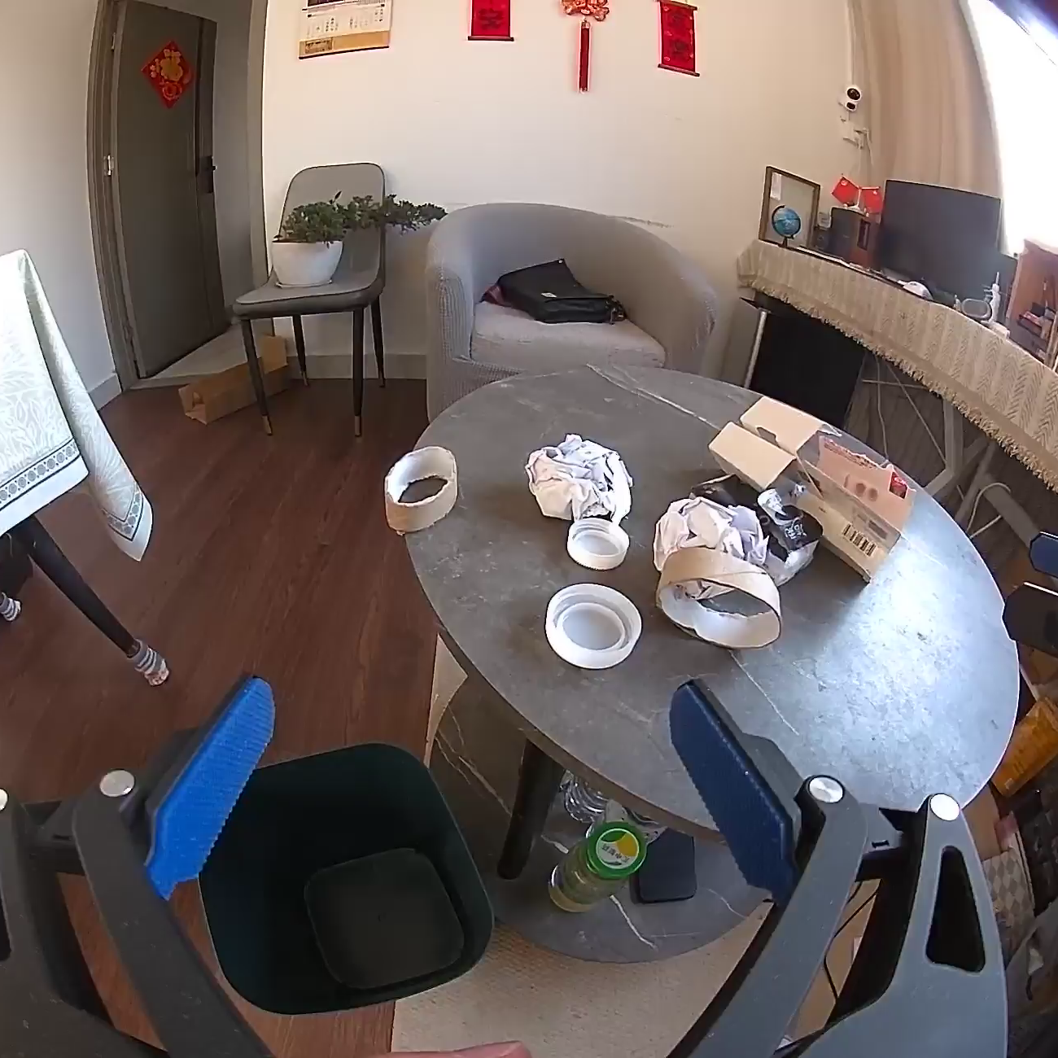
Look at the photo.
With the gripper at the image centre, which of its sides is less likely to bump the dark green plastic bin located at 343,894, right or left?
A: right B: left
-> A: right
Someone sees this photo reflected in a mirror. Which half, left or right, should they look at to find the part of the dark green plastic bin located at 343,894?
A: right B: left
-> A: right
